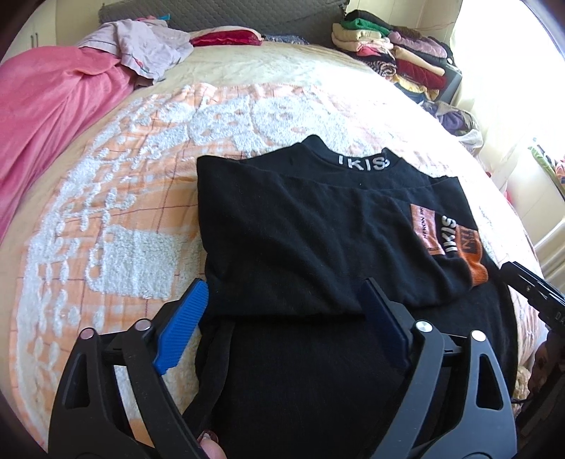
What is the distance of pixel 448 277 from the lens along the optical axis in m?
0.176

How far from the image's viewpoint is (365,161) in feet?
0.909

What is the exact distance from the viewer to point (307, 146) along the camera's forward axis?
0.260m

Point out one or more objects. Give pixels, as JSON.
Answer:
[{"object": "lilac garment", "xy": [148, 46]}, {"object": "pink blanket", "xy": [49, 117]}]

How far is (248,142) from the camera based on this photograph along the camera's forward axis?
29.0cm

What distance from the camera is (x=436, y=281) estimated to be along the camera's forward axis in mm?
172

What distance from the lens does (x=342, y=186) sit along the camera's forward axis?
247mm

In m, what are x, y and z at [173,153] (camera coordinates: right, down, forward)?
(-0.150, -0.098, 0.261)

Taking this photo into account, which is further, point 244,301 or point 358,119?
point 358,119

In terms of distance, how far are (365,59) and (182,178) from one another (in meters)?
1.597

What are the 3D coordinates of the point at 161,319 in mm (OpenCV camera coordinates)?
(-49, 38, 73)

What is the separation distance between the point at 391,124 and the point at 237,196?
1.466ft

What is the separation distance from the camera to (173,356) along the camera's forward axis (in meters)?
0.064

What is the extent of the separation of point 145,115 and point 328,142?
0.349 metres

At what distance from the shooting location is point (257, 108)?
0.364m

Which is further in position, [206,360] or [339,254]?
[339,254]

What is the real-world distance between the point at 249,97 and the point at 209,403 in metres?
0.475
